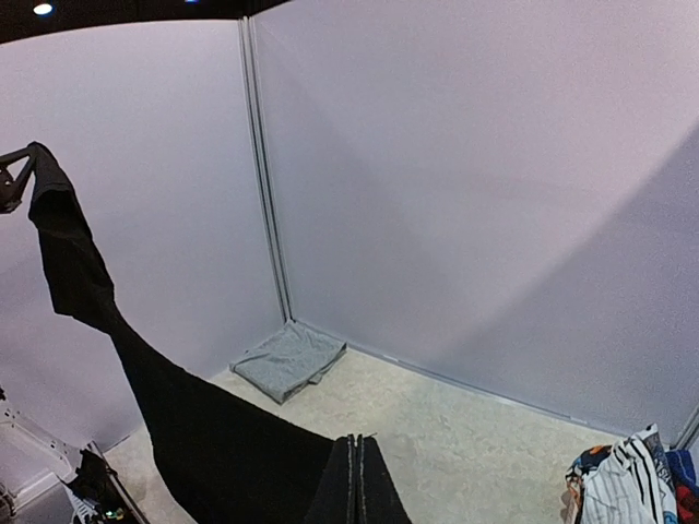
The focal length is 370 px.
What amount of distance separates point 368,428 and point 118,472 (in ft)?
1.966

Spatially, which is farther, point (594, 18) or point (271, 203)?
point (271, 203)

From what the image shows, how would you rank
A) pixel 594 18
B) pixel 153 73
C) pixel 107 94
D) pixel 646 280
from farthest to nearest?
pixel 153 73
pixel 107 94
pixel 646 280
pixel 594 18

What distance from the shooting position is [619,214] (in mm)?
520

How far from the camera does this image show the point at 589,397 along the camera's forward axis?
0.667 meters

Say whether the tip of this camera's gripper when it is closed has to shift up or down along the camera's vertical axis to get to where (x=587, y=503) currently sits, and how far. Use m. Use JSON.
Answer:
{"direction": "down", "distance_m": 0.342}

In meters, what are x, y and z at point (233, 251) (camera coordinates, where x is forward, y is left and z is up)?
(1.006, 0.329, 0.025)

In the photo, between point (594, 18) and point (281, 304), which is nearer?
point (594, 18)

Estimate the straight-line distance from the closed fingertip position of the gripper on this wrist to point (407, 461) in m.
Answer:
0.697

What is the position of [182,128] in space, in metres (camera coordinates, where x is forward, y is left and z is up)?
(0.796, 0.404, 0.318)

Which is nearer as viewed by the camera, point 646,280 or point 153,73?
point 646,280

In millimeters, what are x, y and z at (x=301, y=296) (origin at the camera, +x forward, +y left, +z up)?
(1142, 152, -110)

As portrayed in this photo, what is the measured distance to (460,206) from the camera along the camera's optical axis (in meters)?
0.711

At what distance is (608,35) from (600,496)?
0.733m

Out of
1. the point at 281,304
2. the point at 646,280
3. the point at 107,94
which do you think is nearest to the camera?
the point at 646,280

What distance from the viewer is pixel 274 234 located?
109.6cm

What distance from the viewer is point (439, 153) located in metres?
0.693

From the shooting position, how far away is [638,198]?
488mm

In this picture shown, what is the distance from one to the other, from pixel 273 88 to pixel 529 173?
2.157 feet

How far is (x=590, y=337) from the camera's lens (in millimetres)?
629

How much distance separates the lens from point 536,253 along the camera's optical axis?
648mm

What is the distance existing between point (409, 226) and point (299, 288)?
460mm

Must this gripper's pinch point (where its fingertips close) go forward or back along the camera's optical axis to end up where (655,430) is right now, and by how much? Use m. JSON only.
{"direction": "forward", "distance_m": 0.313}

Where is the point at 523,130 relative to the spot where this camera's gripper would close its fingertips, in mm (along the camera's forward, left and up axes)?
(481, -298, 279)

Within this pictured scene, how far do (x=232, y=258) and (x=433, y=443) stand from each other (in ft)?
2.313

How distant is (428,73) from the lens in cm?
63.5

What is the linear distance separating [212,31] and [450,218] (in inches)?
29.55
